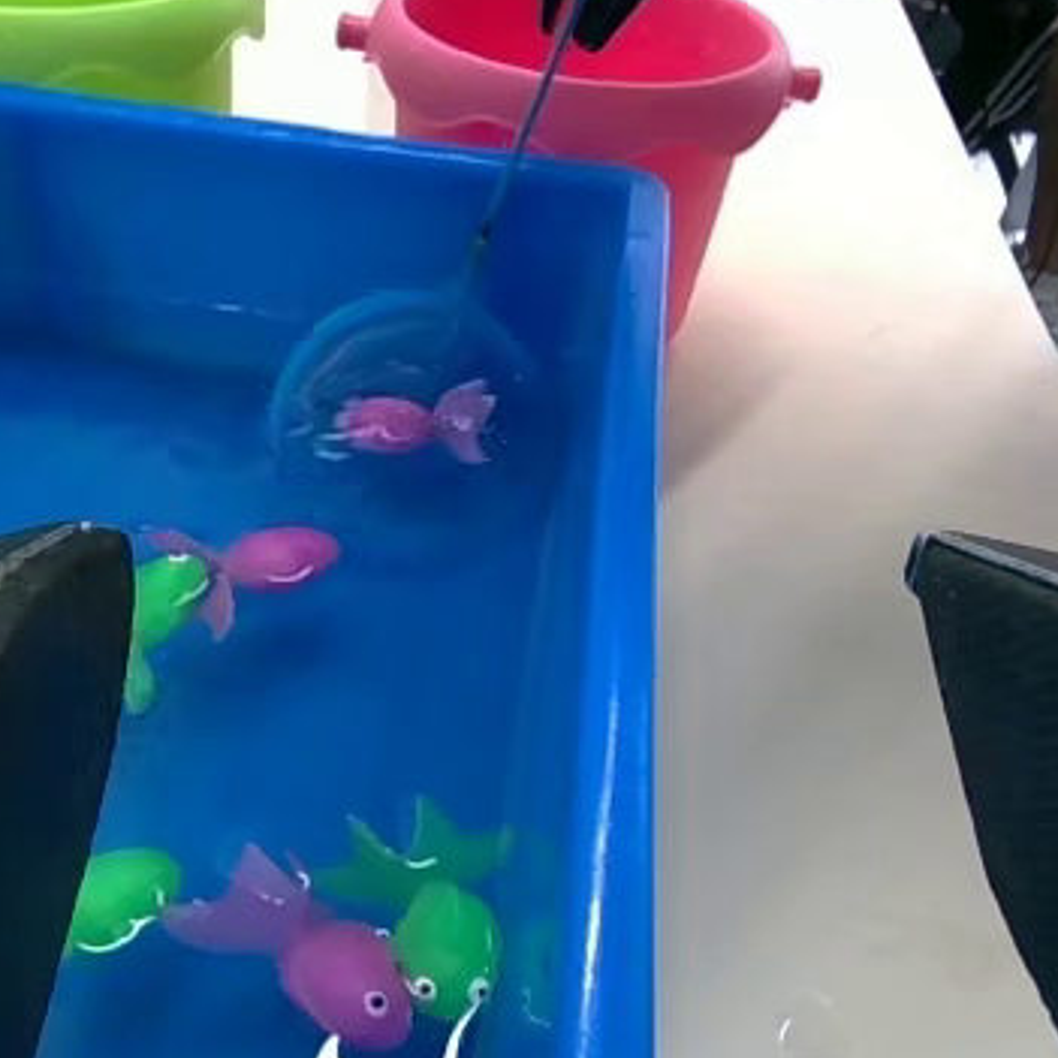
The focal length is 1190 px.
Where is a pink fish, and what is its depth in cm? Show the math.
Position in the image: (381, 426)
Opposite edges: (336, 421), (486, 421)
Size in pixels = 486 - 336 = 150 px
True size ≈ 3.5 cm
Depth = focal length · true size / size in pixels = 1190 · 3.5 / 150 = 27.8 cm
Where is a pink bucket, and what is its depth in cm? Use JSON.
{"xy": [709, 103], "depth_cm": 27.6}
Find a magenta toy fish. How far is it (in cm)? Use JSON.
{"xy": [333, 963], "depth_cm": 17.7}
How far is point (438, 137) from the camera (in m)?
0.285
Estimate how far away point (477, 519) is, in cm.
27.3
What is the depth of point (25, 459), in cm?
28.0
